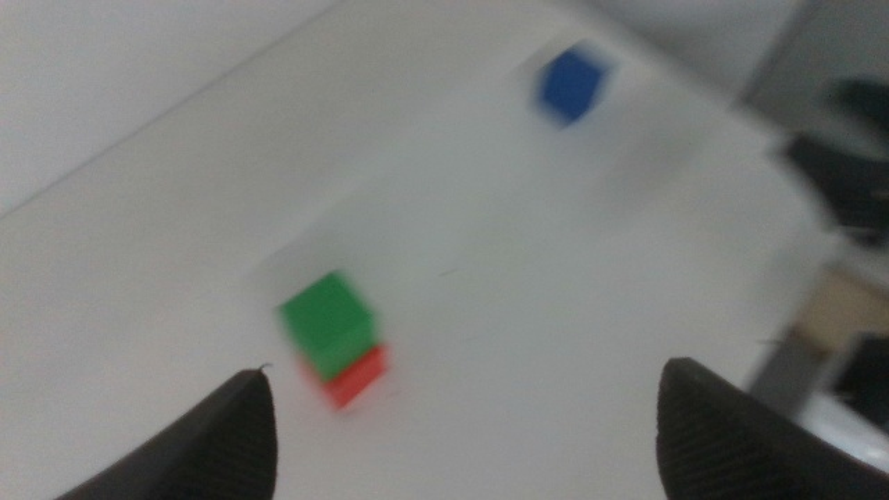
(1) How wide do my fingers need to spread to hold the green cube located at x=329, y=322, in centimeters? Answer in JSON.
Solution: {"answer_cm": 5.0}
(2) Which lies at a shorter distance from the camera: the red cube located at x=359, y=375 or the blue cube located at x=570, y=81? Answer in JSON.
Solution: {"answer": "red cube"}
